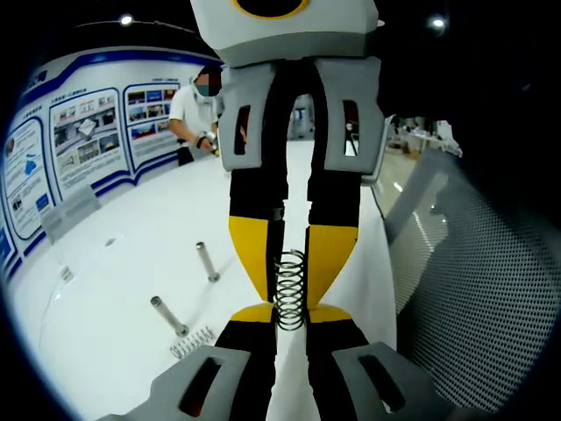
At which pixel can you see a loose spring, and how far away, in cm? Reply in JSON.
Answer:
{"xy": [192, 343], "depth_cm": 14.1}

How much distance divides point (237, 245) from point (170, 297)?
19.7 centimetres

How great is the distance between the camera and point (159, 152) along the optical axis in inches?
76.68

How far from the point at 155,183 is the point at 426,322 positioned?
1.10 meters

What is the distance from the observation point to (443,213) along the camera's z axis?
0.618ft

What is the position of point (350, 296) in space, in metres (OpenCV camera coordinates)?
(0.075, 0.093, 0.192)

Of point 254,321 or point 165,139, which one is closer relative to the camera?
point 254,321

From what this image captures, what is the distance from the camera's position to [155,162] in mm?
1918

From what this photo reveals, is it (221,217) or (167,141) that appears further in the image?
(167,141)

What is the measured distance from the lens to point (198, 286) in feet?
0.71

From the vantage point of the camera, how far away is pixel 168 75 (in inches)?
64.92

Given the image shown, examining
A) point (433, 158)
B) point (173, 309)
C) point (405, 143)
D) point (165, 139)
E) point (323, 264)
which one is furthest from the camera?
point (405, 143)

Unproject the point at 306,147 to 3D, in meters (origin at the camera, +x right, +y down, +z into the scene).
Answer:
(0.139, -0.452, 1.177)

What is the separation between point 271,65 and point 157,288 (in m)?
0.29

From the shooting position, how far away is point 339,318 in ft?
0.26

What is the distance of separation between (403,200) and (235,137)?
301 millimetres

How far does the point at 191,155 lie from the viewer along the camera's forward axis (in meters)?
1.34

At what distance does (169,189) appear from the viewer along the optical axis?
2.152ft
